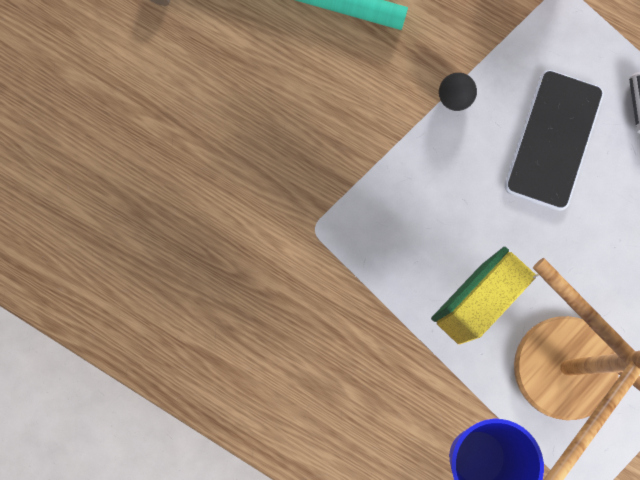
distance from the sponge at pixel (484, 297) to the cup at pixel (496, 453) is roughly 127 mm
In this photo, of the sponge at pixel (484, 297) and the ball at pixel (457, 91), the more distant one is the ball.
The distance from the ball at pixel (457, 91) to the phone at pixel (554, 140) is 118 mm.
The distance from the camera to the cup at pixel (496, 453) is 724 mm.
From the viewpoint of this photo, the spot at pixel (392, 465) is 887 mm away.
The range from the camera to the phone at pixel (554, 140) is 934 mm.
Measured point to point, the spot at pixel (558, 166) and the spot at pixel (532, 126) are 50 mm apart.
